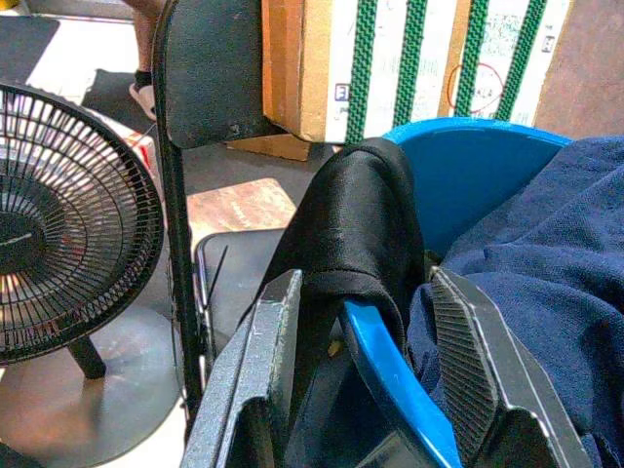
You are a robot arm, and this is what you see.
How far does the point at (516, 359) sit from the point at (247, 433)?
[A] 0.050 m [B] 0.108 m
A
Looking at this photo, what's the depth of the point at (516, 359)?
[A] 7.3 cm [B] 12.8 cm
A
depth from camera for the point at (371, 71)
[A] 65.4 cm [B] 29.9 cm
B
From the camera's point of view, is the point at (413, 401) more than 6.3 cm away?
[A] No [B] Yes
B
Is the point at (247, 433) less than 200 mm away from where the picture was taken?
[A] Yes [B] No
A
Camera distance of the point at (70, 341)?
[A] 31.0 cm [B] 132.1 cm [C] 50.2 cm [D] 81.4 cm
C
